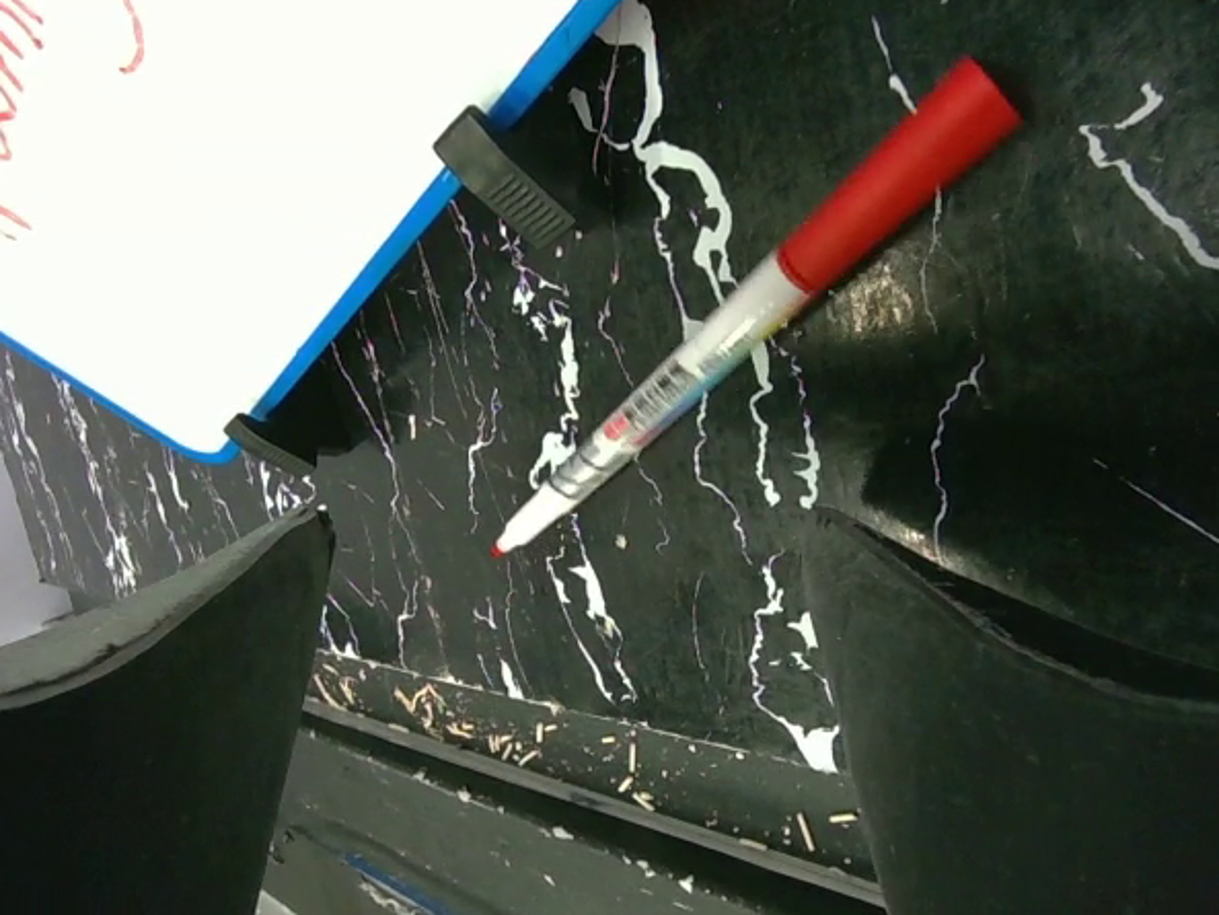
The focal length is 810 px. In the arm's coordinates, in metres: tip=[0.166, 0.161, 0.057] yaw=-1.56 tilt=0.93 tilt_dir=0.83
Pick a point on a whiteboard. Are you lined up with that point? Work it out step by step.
Whiteboard: at (175, 124)
Going straight down, the gripper lands at: (717, 472)
Offset right in the picture ~ -0.113 m
Offset up in the picture ~ 0.077 m
Picture right, in the arm's axes = (cos(yaw), sin(yaw)) = (cos(-1.56), sin(-1.56)) = (0.011, -1.000)
Picture up, in the arm's axes = (-sin(yaw), cos(yaw)) = (1.000, 0.011)
Move = offset right * picture right + offset up * picture up = -0.113 * (0.011, -1.000) + 0.077 * (1.000, 0.011) = (0.076, 0.114) m
New position = tip + move = (0.166, 0.161) + (0.076, 0.114) = (0.242, 0.275) m
Distance to move = sqrt(0.076**2 + 0.114**2) = 0.137 m
Lined up (within 0.02 m)? 0.137 >= 0.02, so no
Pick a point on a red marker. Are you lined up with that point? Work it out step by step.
Red marker: at (963, 118)
Going straight down, the gripper lands at: (717, 472)
Offset right in the picture ~ 0.049 m
Offset up in the picture ~ 0.072 m
Picture right, in the arm's axes = (cos(yaw), sin(yaw)) = (cos(-1.56), sin(-1.56)) = (0.011, -1.000)
Picture up, in the arm's axes = (-sin(yaw), cos(yaw)) = (1.000, 0.011)
Move = offset right * picture right + offset up * picture up = 0.049 * (0.011, -1.000) + 0.072 * (1.000, 0.011) = (0.073, -0.048) m
New position = tip + move = (0.166, 0.161) + (0.073, -0.048) = (0.239, 0.113) m
Distance to move = sqrt(0.073**2 + (-0.048)**2) = 0.087 m
Lined up (within 0.02 m)? 0.087 >= 0.02, so no
